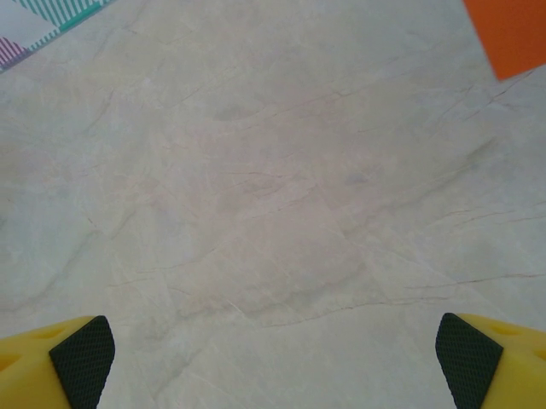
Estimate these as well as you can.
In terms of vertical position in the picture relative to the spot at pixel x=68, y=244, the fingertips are further down.
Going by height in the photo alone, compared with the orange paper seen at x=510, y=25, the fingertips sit lower.
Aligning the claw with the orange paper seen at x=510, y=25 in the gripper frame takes 12.7cm to the right and 8.0cm up.
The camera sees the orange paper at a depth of 17.8cm.
